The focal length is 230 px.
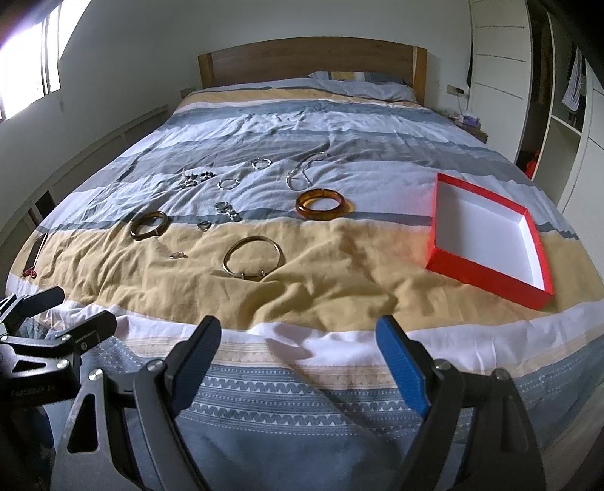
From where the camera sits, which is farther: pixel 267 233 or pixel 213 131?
pixel 213 131

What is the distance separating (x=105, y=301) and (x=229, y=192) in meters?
0.279

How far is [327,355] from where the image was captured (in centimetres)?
18.2

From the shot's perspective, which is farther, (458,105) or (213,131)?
(458,105)

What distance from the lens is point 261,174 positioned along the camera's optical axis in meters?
0.428

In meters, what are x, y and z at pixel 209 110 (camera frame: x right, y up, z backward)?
(-0.526, 0.850, -1.104)

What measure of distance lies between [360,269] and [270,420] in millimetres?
179

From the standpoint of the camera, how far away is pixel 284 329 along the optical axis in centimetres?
20.3

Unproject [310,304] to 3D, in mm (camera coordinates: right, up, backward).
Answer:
(12, -52, -232)

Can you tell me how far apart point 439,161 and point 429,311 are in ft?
1.447

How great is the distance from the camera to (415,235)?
0.966 ft

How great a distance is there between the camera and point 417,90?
132.8 centimetres

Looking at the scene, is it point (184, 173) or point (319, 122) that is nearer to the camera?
point (184, 173)

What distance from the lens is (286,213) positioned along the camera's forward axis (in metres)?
0.339

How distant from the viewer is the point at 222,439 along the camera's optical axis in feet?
0.421

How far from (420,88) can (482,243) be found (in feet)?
5.953

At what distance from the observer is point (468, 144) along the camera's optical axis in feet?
1.955

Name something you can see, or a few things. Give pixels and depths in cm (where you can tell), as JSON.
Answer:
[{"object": "striped bedspread", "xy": [321, 295], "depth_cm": 23.6}, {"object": "dark brown bangle", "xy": [149, 225]}, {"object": "thin gold bangle", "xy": [253, 257]}, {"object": "amber bangle", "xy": [321, 204]}, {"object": "red tray", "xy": [491, 278], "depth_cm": 20.0}, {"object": "silver chain", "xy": [302, 172]}]
